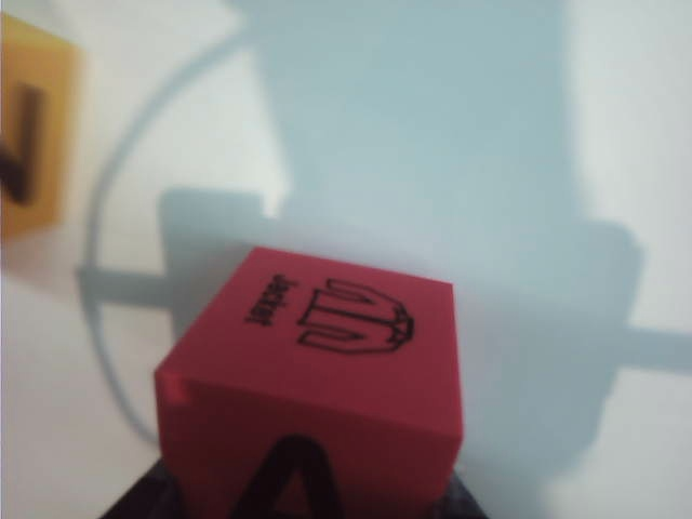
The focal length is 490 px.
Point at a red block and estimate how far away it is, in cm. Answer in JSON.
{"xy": [314, 377], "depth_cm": 8.3}
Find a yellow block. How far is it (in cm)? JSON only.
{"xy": [39, 62], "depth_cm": 11.7}
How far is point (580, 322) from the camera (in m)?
0.123
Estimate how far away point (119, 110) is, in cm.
12.8
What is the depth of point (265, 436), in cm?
8.0
